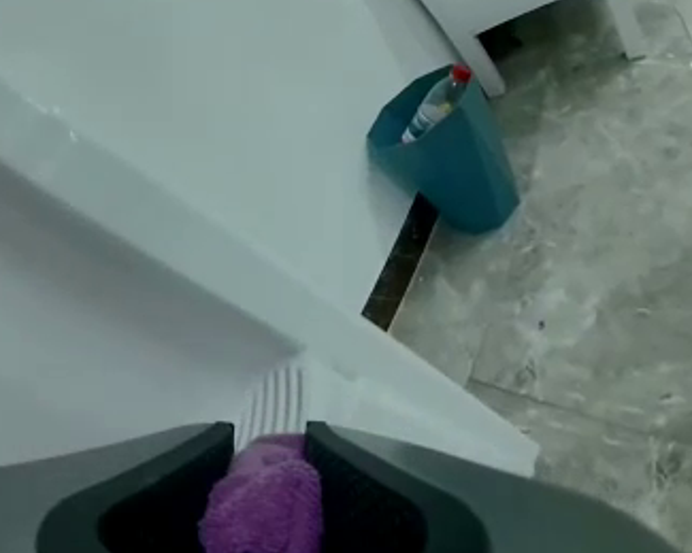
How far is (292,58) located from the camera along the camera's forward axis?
1.713 feet

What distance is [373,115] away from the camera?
0.652 metres

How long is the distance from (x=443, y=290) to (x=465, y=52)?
73.6 centimetres

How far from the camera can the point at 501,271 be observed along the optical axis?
0.631 m

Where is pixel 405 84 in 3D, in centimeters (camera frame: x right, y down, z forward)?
(15.7, -45.9, 71.6)

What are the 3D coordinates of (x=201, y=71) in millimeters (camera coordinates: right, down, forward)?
(-217, -329, 420)

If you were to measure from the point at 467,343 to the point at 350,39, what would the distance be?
0.665m

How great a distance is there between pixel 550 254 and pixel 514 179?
0.586ft

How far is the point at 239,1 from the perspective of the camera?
1.464ft

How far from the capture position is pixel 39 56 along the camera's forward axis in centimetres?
26.4

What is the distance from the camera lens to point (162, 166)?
40.1 centimetres

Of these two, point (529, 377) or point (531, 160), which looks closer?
point (529, 377)

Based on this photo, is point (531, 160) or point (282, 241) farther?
point (531, 160)

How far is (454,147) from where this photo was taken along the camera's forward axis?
0.548 meters

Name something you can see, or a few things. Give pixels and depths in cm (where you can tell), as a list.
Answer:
- spray bottle (439, 105): 55.9 cm
- ribbed drip grille (269, 400)

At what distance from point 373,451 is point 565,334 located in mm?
540

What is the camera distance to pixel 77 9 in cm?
28.4
